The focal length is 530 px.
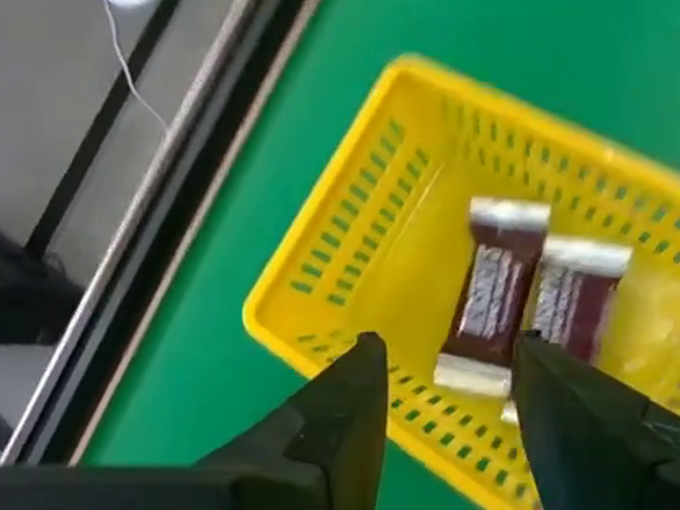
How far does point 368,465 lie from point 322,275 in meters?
0.129

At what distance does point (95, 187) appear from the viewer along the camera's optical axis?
138.3 cm

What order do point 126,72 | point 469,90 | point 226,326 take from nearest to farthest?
1. point 469,90
2. point 226,326
3. point 126,72

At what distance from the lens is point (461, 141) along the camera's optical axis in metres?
0.203

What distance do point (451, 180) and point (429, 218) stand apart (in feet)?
0.062

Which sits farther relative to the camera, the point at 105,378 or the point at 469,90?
the point at 105,378

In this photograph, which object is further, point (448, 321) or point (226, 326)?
point (226, 326)

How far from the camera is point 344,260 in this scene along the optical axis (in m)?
0.212

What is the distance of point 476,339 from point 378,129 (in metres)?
0.085

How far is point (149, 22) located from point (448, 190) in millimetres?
1394

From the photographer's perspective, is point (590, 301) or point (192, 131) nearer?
point (590, 301)

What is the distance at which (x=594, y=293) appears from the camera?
6.78 inches

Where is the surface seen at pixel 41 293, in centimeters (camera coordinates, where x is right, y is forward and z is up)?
(-63.3, 121.1, -8.3)

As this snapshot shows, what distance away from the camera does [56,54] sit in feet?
5.086

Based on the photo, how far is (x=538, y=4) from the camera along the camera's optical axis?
228 millimetres

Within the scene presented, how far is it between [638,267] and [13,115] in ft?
5.784

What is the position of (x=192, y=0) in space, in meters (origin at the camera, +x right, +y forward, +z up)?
(-0.353, 1.338, 0.616)

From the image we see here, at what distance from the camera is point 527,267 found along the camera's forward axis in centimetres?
19.7

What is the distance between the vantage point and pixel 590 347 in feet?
0.559

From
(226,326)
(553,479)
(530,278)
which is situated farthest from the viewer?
(226,326)

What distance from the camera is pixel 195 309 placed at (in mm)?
267

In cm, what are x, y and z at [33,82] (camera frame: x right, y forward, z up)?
(-83.7, 157.1, 47.5)

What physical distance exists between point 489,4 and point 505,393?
17.3 cm
